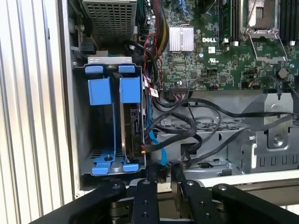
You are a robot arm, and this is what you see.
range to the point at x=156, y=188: 11.2 centimetres
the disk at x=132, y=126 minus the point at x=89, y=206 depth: 10.8 centimetres
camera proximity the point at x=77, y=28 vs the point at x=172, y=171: the point at x=172, y=171
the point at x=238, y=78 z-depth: 35.6 centimetres
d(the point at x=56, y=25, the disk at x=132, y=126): 24.9 centimetres
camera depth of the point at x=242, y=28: 34.4 centimetres
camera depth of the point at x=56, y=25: 31.7 centimetres
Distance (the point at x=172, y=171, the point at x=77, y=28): 17.2 centimetres
